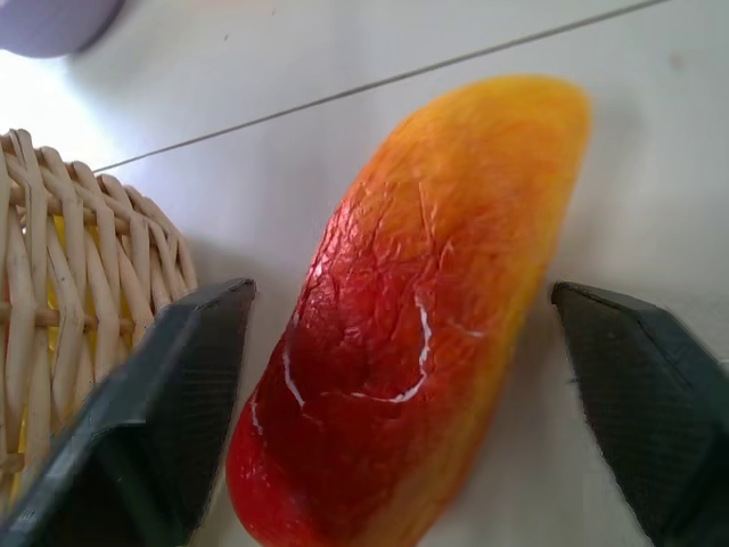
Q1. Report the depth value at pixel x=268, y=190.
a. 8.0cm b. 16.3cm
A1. b.

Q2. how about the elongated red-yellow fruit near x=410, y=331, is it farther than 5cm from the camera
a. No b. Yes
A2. b.

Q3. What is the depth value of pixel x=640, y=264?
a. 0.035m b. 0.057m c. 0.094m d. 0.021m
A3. c.

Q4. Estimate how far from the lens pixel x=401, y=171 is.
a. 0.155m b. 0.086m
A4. b.

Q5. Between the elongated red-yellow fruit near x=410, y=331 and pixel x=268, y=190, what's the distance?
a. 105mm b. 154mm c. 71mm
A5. a.

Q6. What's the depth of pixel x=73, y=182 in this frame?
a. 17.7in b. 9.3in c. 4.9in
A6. c.

